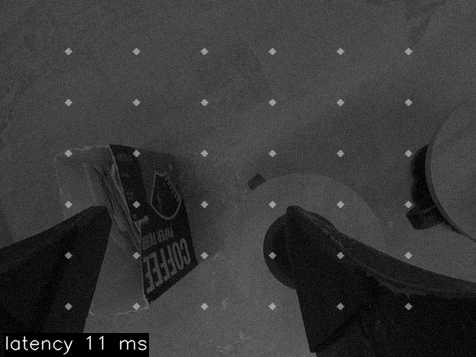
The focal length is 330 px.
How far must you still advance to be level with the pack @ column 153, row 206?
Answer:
90 mm
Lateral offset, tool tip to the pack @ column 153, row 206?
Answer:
45 mm left
